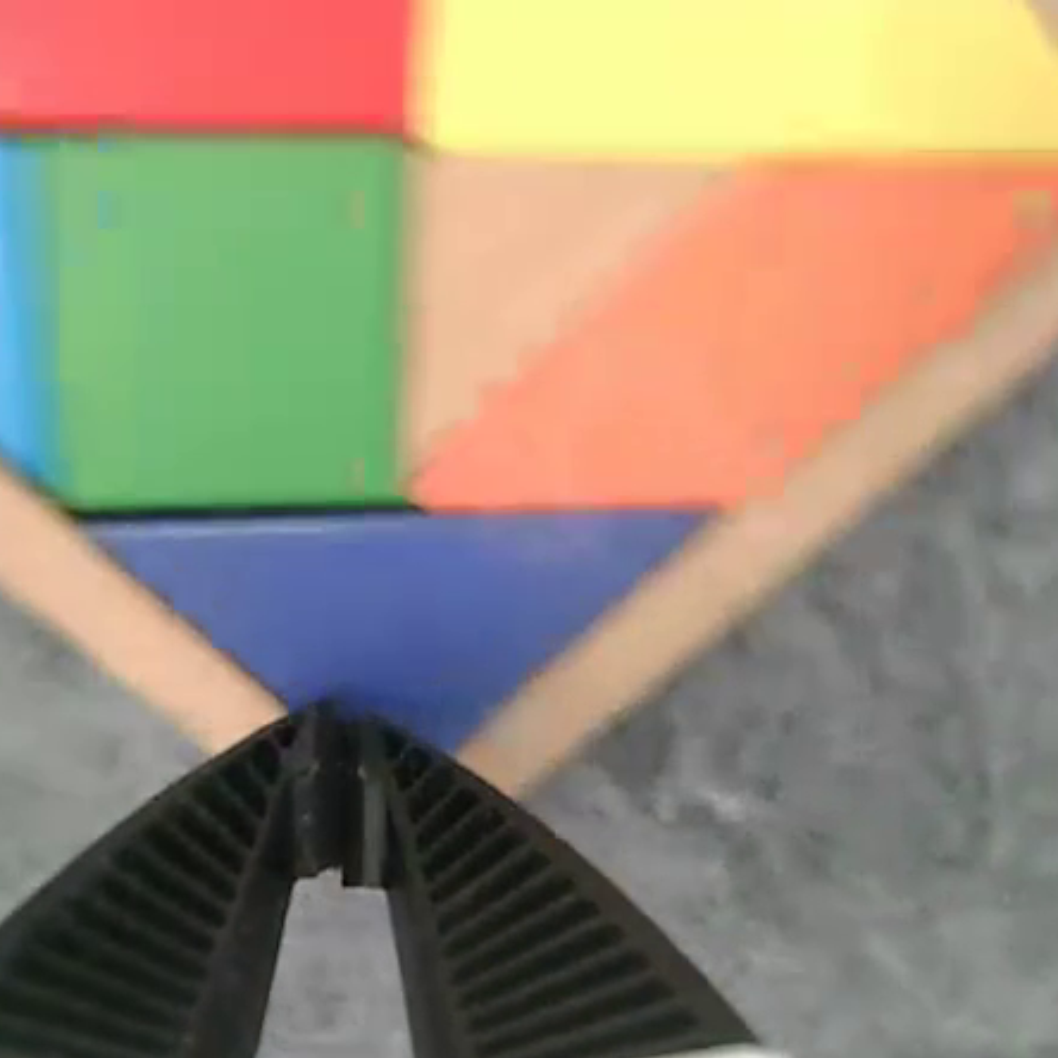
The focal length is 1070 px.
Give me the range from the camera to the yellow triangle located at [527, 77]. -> approx. 10.1 centimeters
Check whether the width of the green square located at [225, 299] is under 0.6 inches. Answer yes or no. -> no
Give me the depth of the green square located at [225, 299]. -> approx. 10.9 centimeters
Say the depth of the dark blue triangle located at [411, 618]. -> approx. 12.3 centimeters
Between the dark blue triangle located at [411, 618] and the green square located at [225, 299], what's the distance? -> approx. 4.0 centimeters
